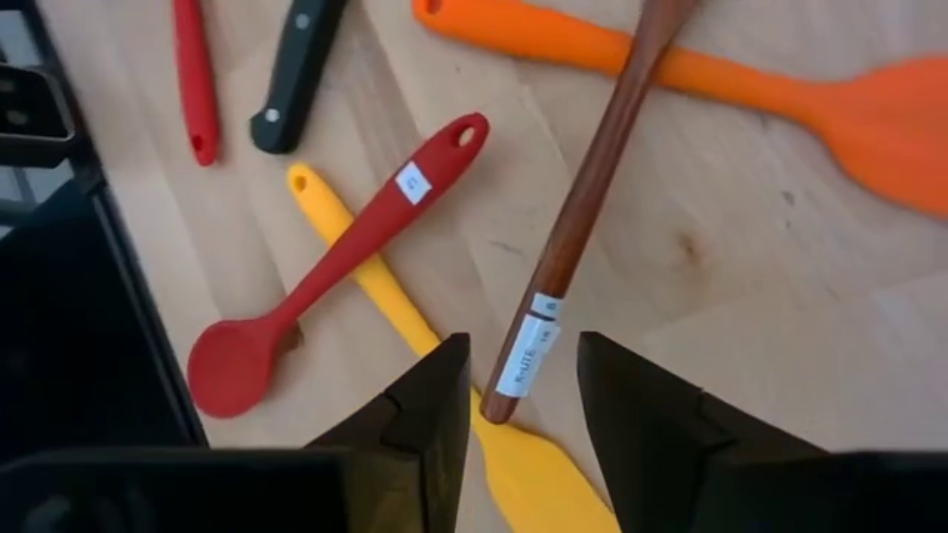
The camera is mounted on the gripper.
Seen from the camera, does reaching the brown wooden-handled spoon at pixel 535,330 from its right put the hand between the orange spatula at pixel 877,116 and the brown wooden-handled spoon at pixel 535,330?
Yes
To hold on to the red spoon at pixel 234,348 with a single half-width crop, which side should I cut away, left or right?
Right
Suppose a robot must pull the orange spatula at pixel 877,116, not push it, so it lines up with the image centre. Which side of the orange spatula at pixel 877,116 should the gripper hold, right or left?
Left
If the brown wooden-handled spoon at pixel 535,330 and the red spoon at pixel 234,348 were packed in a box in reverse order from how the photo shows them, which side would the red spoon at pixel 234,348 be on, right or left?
Right
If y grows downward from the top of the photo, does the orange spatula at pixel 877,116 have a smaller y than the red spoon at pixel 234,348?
Yes
